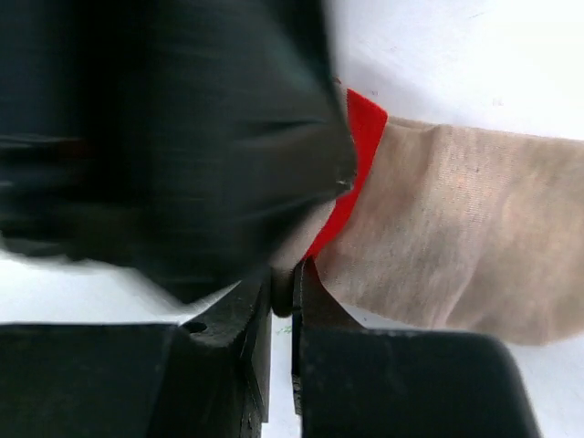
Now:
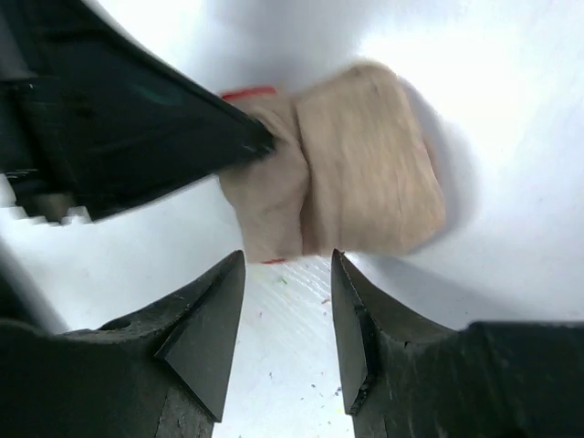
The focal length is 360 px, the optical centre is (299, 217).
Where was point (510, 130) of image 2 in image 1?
out of view
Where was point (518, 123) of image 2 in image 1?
out of view
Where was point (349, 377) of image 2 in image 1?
on the gripper
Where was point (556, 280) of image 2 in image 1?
out of view
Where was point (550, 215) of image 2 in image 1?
out of view
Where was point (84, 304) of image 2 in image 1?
out of view
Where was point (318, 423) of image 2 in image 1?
out of view
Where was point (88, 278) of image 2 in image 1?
out of view
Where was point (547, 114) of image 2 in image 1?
out of view
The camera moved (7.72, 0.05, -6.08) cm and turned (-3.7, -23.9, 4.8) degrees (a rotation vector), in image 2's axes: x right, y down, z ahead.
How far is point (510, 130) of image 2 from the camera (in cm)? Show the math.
Match in image 1: out of view, so can't triangulate
Estimated depth ≈ 14.1 cm
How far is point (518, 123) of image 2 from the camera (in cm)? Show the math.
Match in image 1: out of view, so can't triangulate
Estimated depth ≈ 13.9 cm
